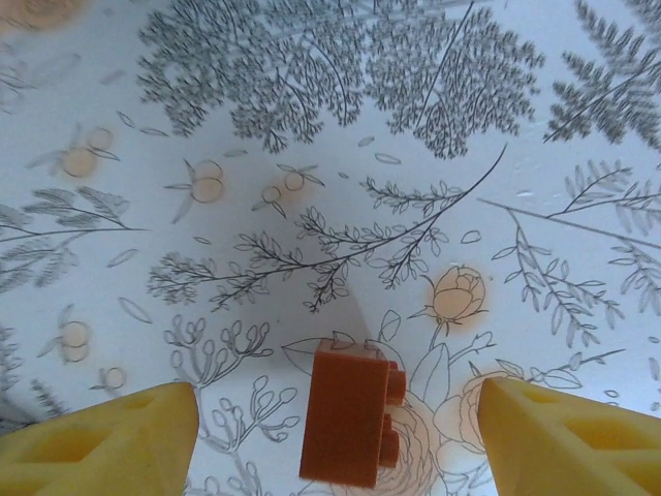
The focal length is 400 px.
- Estimate depth: the single orange-brown brick at (346, 412). In cm, please.
- About 10.0 cm.
- What depth does the camera see point (37, 305) at? In cm, please.
- I'd say 13.7 cm.
- Give the depth of point (569, 290) relative to the camera. In cm, please.
- About 13.3 cm.
- How far is point (235, 73) from me, looking through this camera? In cm, please.
- Approximately 14.5 cm.
- Estimate how far from the lens point (636, 267) is. In cm, please.
- Estimated at 13.3 cm.
